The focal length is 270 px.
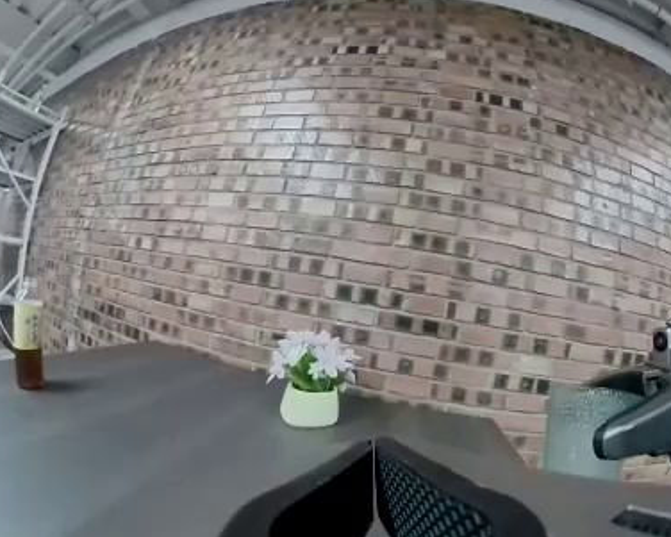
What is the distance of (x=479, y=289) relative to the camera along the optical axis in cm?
67.6

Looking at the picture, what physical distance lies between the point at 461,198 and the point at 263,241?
0.611 m

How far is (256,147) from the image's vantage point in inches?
35.81

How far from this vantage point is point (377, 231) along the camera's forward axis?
0.768m

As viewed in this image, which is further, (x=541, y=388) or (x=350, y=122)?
(x=350, y=122)

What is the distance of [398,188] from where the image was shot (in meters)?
0.769

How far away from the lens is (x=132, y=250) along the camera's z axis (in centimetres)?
100.5

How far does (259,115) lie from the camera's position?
92.8cm

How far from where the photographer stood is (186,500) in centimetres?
25.0

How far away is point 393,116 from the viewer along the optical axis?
31.70 inches

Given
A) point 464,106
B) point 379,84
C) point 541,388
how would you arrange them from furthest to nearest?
point 379,84 → point 464,106 → point 541,388

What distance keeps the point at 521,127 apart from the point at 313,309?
34.56 inches

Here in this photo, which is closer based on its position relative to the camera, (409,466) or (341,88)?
(409,466)

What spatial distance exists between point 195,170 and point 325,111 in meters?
0.518

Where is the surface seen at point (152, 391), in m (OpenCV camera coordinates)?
(-0.420, 0.261, 0.522)

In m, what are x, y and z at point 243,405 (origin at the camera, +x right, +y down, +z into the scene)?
(-0.215, 0.302, 0.555)

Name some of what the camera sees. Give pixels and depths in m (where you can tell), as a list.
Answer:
- flower pot [309,404]: 0.506 m
- bottle [27,366]

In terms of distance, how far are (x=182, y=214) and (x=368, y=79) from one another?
805 millimetres
